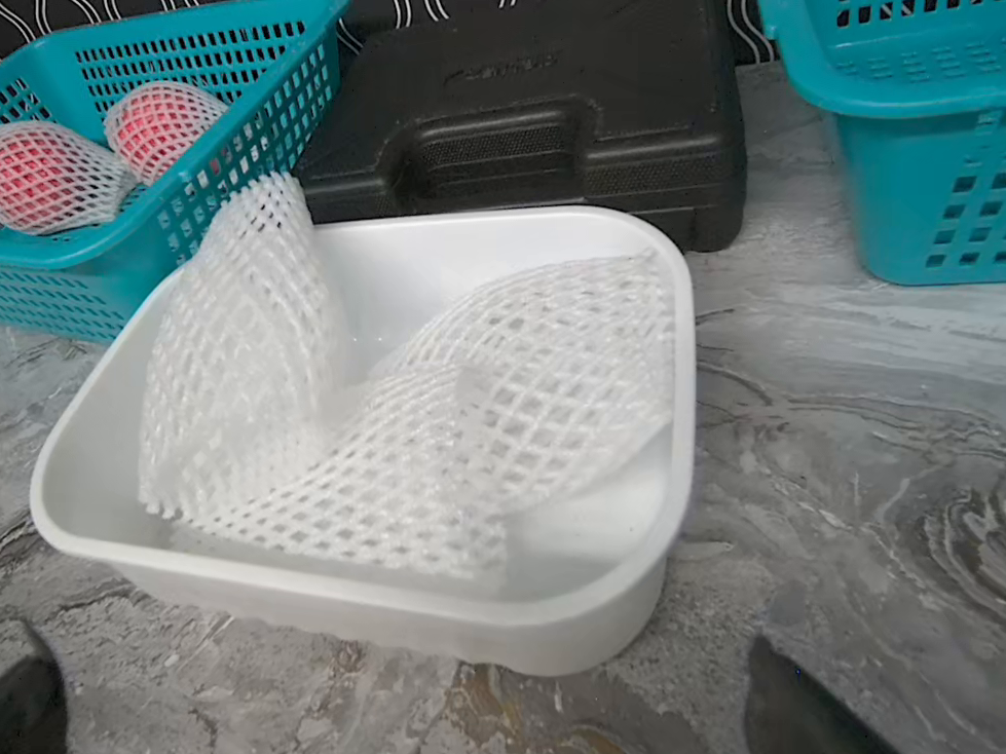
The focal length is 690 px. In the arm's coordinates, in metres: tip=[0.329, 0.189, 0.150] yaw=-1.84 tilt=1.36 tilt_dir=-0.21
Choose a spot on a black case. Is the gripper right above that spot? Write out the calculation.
Black case: pixel (567, 100)
Where the gripper would land: below the image
Offset right in the image ≈ 0.060 m
Offset up in the image ≈ 0.288 m
Image right, in the arm's axes = (cos(yaw), sin(yaw)) = (cos(-1.84), sin(-1.84)) = (-0.266, -0.964)
Image up, in the arm's axes = (-sin(yaw), cos(yaw)) = (0.964, -0.266)
Move = offset right * image right + offset up * image up = 0.060 * (-0.266, -0.964) + 0.288 * (0.964, -0.266) = (0.262, -0.134) m
Target = tip + move = (0.329, 0.189) + (0.262, -0.134) = (0.591, 0.055) m
Distance to move = sqrt(0.262^2 + (-0.134)^2) = 0.294 m
Lined up (within 0.02 m)? 0.294 >= 0.02, so no
